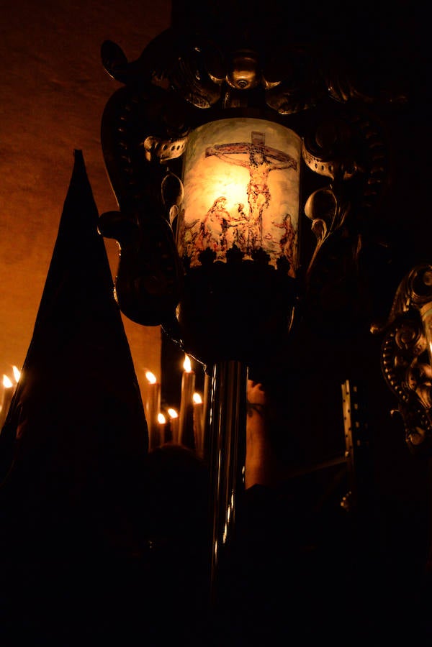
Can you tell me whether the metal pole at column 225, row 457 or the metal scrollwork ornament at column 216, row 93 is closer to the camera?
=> The nearer to the camera, of the metal pole at column 225, row 457 and the metal scrollwork ornament at column 216, row 93, is the metal pole.
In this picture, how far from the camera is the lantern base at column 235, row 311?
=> Relative to the camera, the lantern base at column 235, row 311 sits at a depth of 1.43 metres.
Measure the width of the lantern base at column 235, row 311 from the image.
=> The lantern base at column 235, row 311 has a width of 0.16 metres.
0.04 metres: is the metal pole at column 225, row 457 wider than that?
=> Yes.
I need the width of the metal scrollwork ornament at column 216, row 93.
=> The estimated width of the metal scrollwork ornament at column 216, row 93 is 0.48 metres.
